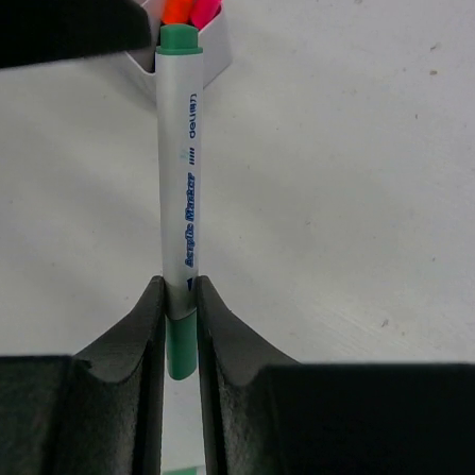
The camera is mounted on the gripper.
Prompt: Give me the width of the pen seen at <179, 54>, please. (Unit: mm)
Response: 11 millimeters.

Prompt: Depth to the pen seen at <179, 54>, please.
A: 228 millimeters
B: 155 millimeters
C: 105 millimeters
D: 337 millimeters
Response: C

